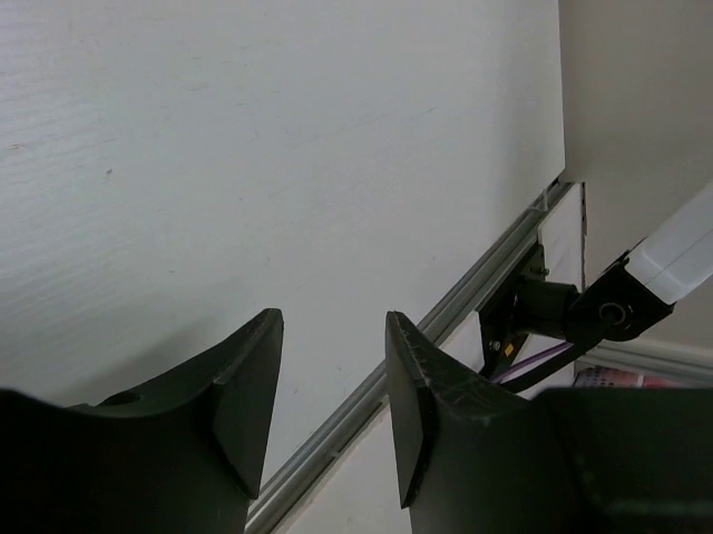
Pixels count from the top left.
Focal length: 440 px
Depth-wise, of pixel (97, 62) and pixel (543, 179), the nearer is pixel (97, 62).
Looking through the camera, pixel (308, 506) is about 27.1 cm away.
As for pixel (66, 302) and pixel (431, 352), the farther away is pixel (66, 302).
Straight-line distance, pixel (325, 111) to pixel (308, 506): 24.1 cm.
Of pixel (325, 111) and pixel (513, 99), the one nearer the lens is pixel (325, 111).
